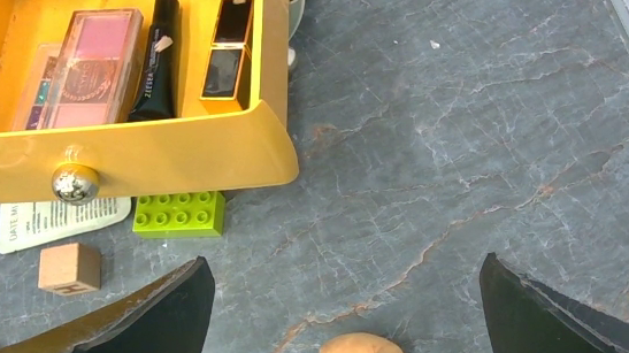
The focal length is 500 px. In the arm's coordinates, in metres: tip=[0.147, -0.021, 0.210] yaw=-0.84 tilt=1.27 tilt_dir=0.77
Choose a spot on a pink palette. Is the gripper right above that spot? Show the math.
Pink palette: pixel (97, 68)
Going straight down, the gripper lands at: (382, 341)
Offset right in the picture ≈ -0.166 m
Offset up in the picture ≈ 0.155 m
Picture right, in the arm's axes = (cos(yaw), sin(yaw)) = (cos(-0.84), sin(-0.84)) = (0.667, -0.745)
Picture up, in the arm's axes = (-sin(yaw), cos(yaw)) = (0.745, 0.667)
Move = offset right · picture right + offset up · picture up = -0.166 · (0.667, -0.745) + 0.155 · (0.745, 0.667) = (0.005, 0.227) m
New position = tip + move = (0.147, -0.021) + (0.005, 0.227) = (0.152, 0.206) m
Length of the move = √(0.005² + 0.227²) = 0.227 m
Lined up (within 0.02 m)? 0.227 ≥ 0.02, so no
